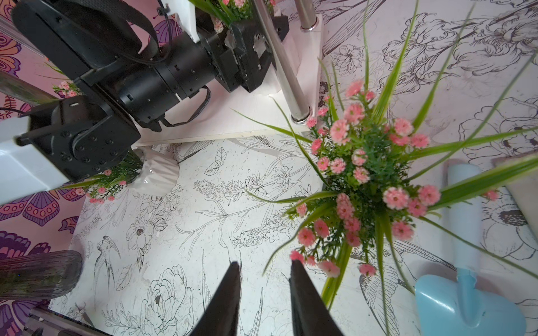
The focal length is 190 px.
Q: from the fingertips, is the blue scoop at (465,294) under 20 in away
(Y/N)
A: Y
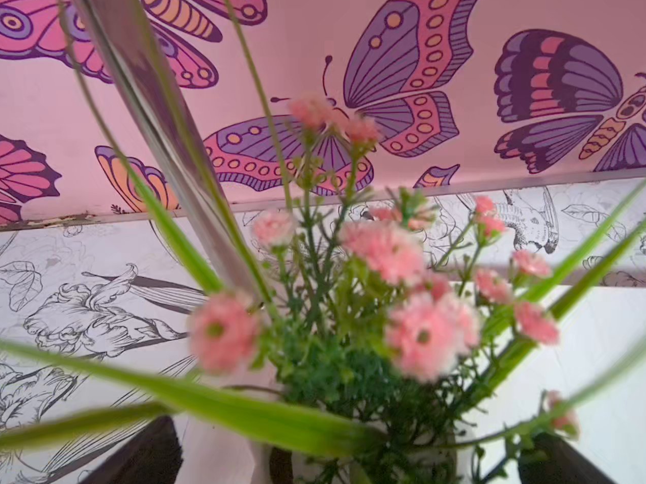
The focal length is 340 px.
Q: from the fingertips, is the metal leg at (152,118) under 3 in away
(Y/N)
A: N
